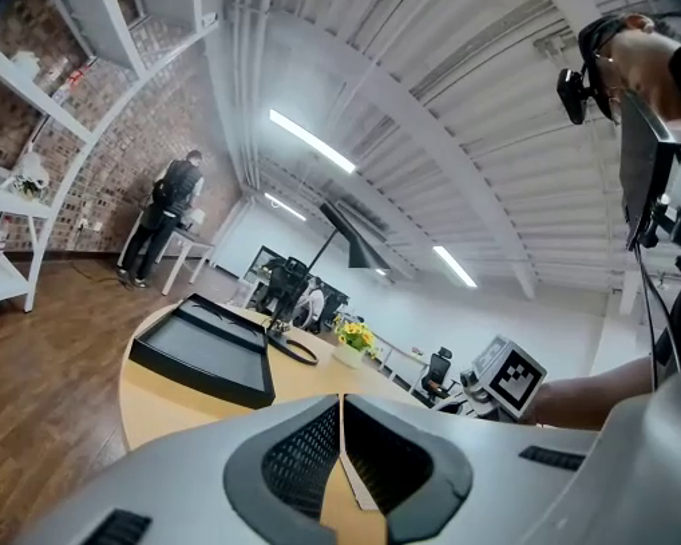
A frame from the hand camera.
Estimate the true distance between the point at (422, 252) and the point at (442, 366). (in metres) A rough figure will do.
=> 2.48 metres
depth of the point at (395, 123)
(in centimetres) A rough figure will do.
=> 205 centimetres
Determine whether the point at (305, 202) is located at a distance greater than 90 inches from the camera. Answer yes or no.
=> Yes
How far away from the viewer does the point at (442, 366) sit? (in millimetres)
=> 3347 millimetres
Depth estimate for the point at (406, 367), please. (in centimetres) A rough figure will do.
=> 402 centimetres
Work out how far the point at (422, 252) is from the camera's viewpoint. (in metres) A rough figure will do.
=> 4.42 metres
